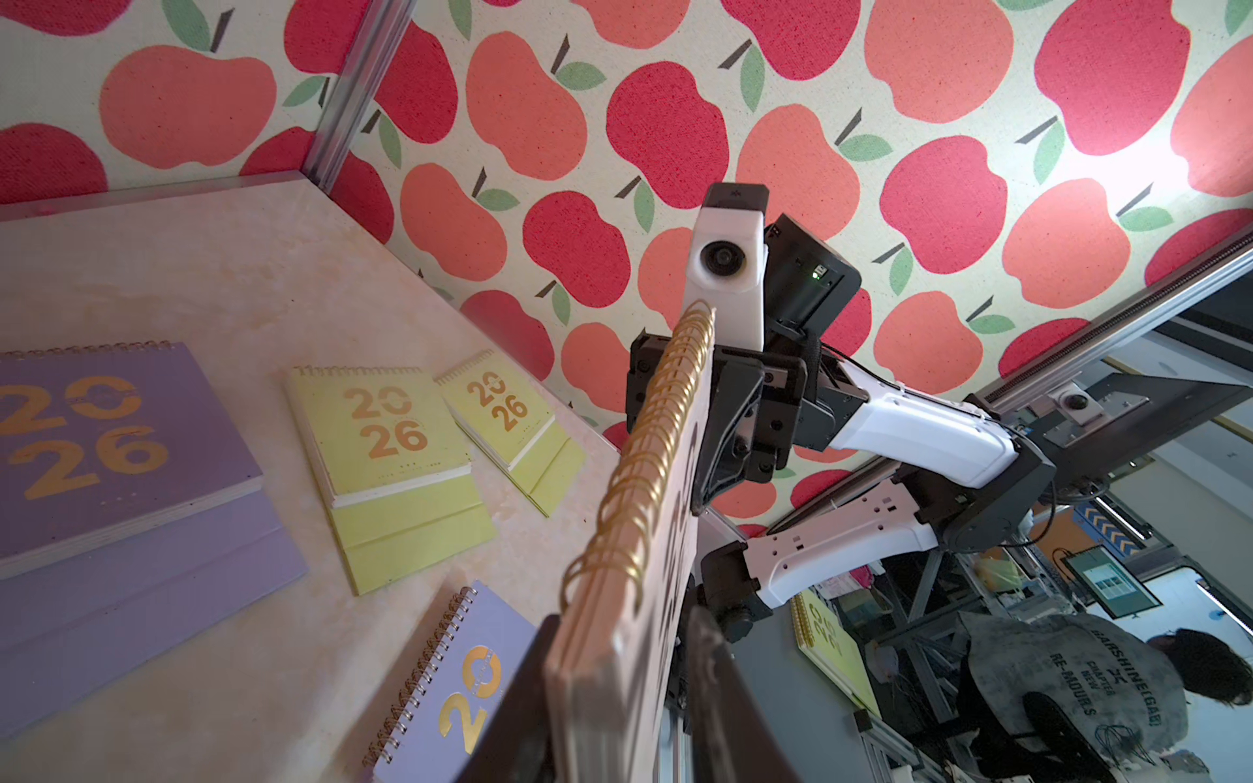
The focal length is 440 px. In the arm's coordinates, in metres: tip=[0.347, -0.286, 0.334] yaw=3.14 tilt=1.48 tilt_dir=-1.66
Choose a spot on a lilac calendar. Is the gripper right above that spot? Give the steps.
Lilac calendar: at (124, 452)
Going straight down, the gripper lands: below the picture
Error right in the picture ~ -0.183 m
Error up in the picture ~ 0.175 m
Picture right, in the arm's axes = (cos(yaw), sin(yaw)) = (cos(3.14), sin(3.14)) = (-1.000, 0.002)
Picture up, in the arm's axes = (-sin(yaw), cos(yaw)) = (-0.002, -1.000)
Move = error right * picture right + error up * picture up = -0.183 * (-1.000, 0.002) + 0.175 * (-0.002, -1.000) = (0.183, -0.175) m
Target = tip + move = (0.347, -0.286) + (0.183, -0.175) = (0.530, -0.461) m
Length of the move = sqrt(0.183**2 + (-0.175)**2) = 0.253 m
Lined up (within 0.02 m)? 0.253 >= 0.02, so no
